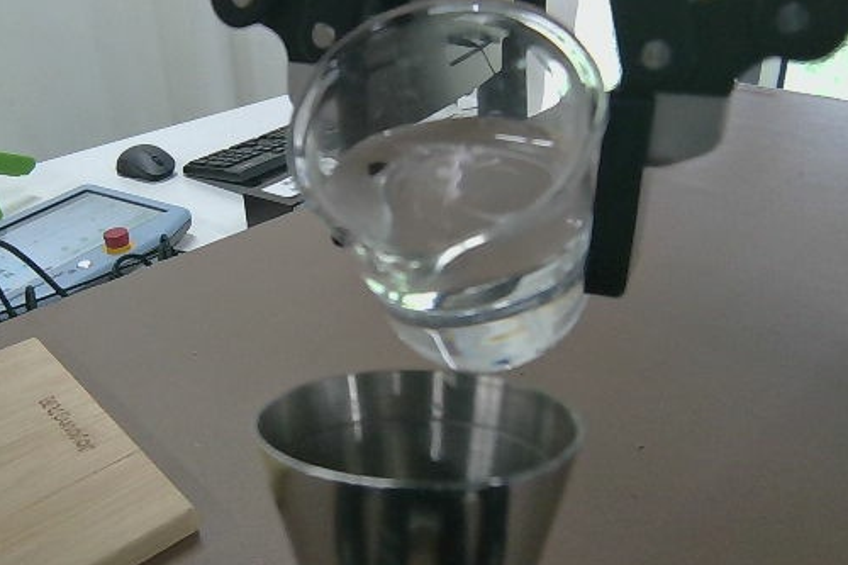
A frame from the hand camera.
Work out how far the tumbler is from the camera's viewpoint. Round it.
0.14 m, roughly.

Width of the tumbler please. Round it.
About 0.06 m.

